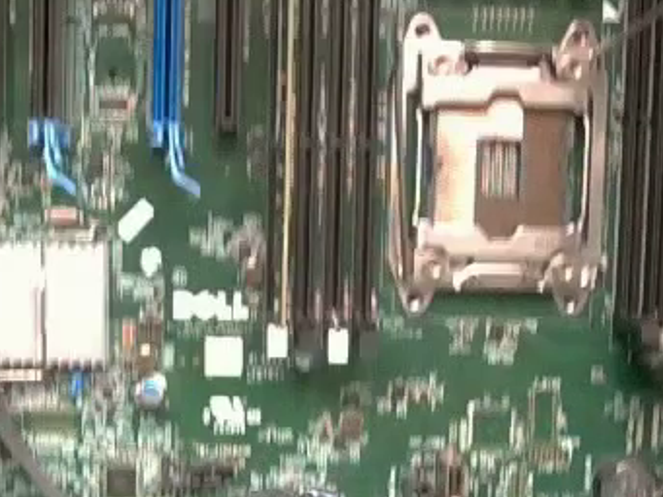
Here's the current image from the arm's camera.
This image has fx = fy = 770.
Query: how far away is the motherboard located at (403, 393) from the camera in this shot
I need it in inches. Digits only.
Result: 11.0
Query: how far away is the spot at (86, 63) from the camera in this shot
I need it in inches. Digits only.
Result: 10.3
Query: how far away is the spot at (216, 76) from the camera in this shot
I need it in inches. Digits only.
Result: 10.3
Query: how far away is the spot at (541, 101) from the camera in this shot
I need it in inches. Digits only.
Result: 10.9
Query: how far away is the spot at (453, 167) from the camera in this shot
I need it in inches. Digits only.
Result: 10.8
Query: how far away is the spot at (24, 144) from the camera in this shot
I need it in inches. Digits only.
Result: 10.2
